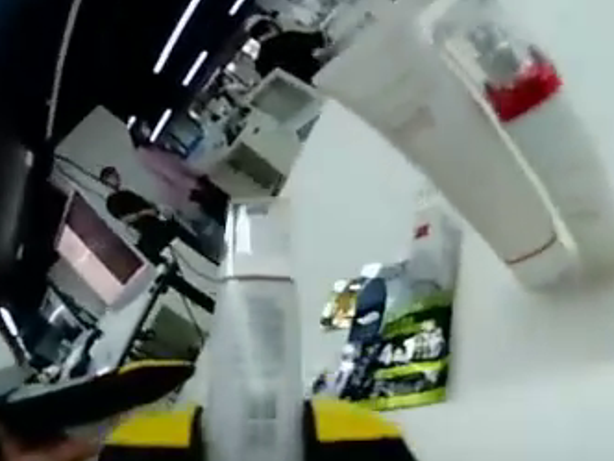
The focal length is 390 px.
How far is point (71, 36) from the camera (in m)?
3.017
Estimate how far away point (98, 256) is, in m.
0.833
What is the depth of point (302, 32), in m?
2.155
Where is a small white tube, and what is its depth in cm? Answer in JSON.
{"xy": [254, 408], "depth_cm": 9.9}
